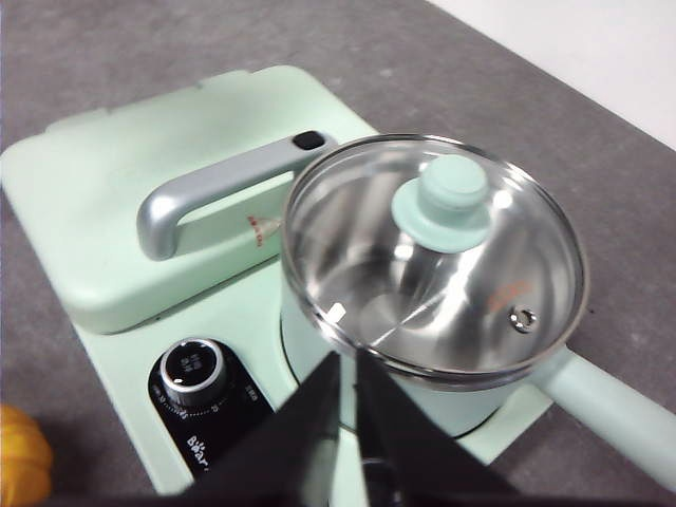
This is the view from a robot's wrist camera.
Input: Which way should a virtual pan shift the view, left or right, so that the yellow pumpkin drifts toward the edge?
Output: right
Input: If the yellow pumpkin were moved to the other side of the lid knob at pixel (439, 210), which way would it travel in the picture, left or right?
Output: right
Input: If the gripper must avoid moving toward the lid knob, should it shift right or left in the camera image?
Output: left
